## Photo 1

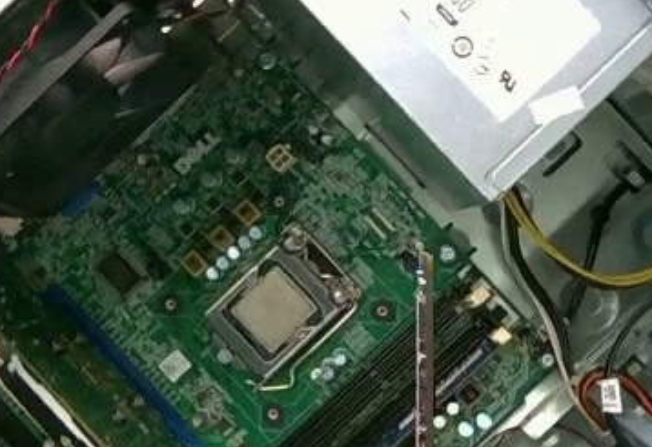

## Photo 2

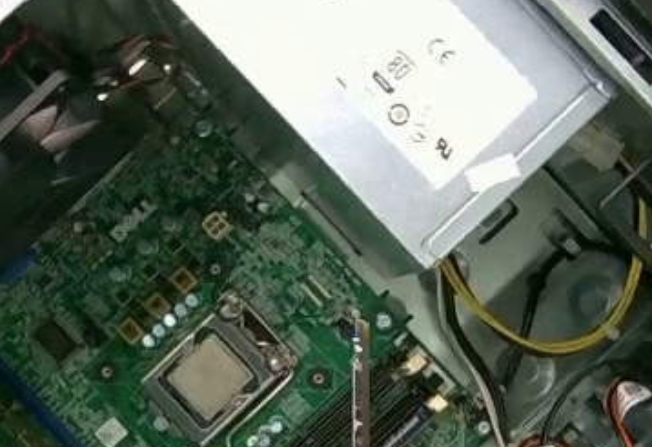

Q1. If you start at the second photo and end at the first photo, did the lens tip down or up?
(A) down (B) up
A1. A

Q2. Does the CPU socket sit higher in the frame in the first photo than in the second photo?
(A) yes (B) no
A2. A

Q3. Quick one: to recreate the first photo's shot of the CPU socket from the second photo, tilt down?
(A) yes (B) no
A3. A

